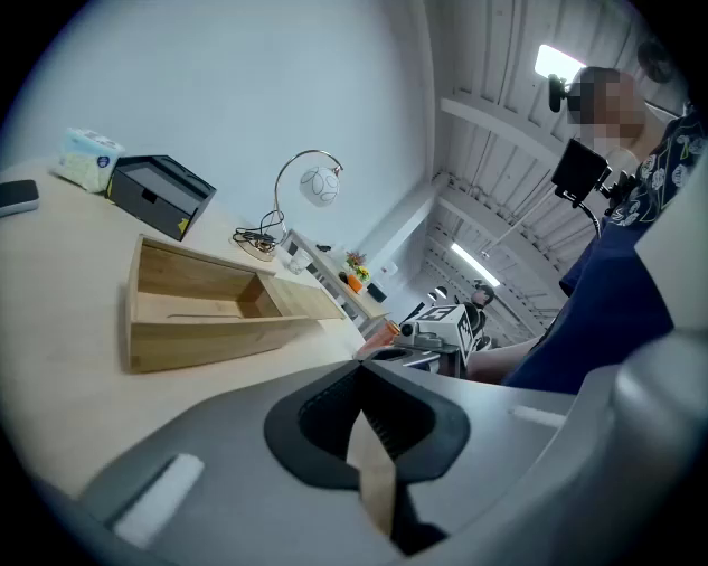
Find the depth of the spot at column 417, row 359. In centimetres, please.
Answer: I'd say 16.8 centimetres.
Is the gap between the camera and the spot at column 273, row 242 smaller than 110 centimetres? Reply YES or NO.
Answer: YES.
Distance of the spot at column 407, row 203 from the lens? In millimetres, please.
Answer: 2454 millimetres or so.
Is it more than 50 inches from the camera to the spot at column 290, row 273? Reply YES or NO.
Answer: NO.
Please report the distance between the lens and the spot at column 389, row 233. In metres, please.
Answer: Looks like 2.405 metres.
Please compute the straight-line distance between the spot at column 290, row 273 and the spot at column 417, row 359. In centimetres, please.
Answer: Around 51.6 centimetres, point to point.
